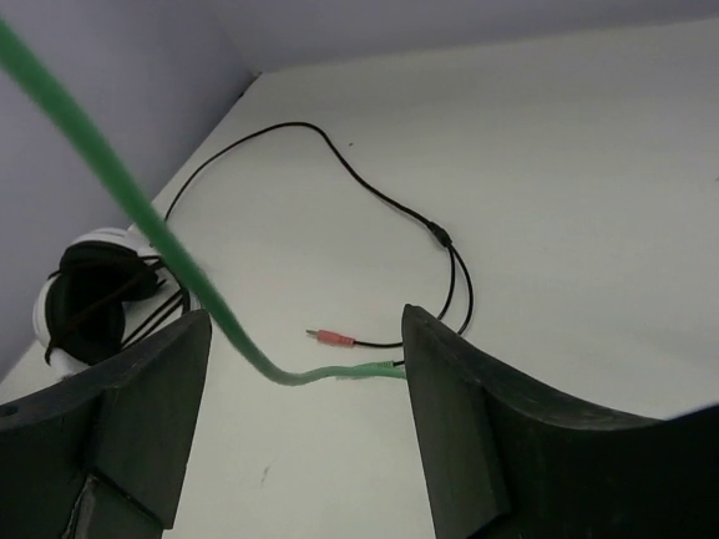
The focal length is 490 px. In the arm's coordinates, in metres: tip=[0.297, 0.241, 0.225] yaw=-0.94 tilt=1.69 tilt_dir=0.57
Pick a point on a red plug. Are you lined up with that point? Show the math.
Red plug: at (330, 337)
Spot straight below the gripper: (480, 527)
Error right in the picture: about -0.083 m
Error up in the picture: about 0.152 m
Picture right, in the arm's axes = (cos(yaw), sin(yaw)) = (cos(-0.94), sin(-0.94)) = (0.590, -0.808)
Picture up, in the arm's axes = (-sin(yaw), cos(yaw)) = (0.808, 0.590)
Move = error right * picture right + error up * picture up = -0.083 * (0.590, -0.808) + 0.152 * (0.808, 0.590) = (0.074, 0.157) m
New position = tip + move = (0.297, 0.241) + (0.074, 0.157) = (0.371, 0.398) m
Length of the move = sqrt(0.074^2 + 0.157^2) = 0.174 m
Lined up (within 0.02 m)? 0.174 >= 0.02, so no
